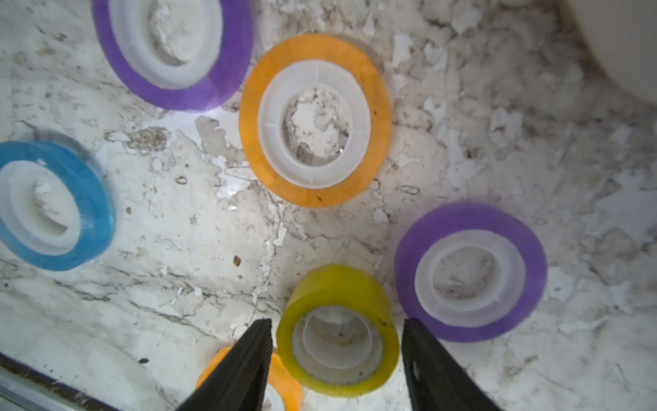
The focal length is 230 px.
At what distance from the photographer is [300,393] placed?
0.387 ft

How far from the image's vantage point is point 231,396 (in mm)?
63

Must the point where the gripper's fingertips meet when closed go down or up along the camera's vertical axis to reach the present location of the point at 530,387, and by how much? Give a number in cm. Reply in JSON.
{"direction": "down", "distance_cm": 2.9}

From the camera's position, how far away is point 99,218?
0.328 feet

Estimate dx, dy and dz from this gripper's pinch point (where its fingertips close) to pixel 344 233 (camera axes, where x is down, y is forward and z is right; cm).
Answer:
(-3.9, 0.2, 0.5)

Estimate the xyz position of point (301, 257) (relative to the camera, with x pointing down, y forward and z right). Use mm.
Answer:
(22, 102, -13)

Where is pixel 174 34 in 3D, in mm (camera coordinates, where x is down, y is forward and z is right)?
(-58, 85, -57)

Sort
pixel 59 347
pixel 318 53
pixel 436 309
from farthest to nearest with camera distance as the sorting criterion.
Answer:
1. pixel 59 347
2. pixel 436 309
3. pixel 318 53

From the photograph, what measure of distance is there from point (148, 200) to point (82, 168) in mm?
27

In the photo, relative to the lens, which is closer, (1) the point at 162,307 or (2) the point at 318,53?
(2) the point at 318,53

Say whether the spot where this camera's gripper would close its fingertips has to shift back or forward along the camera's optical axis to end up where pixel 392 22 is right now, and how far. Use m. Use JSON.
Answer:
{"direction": "back", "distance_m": 0.018}

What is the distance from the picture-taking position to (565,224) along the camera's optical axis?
0.088 metres

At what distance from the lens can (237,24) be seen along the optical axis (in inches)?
3.07

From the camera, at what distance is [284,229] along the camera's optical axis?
0.099 m

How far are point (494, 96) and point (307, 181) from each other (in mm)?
71

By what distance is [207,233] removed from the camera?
0.103m

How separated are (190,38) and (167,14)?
1.1 cm

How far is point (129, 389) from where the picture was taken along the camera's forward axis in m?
0.132

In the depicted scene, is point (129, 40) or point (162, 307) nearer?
point (129, 40)

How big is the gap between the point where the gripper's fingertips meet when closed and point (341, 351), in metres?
0.016

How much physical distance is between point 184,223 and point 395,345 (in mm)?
100

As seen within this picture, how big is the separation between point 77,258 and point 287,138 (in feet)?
0.352

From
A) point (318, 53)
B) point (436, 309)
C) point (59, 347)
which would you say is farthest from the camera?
point (59, 347)

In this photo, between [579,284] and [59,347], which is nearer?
[579,284]

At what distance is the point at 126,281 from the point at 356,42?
14.4 cm

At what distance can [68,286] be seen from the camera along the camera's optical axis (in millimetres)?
117

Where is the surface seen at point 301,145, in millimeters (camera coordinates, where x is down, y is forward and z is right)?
(-22, 91, -11)
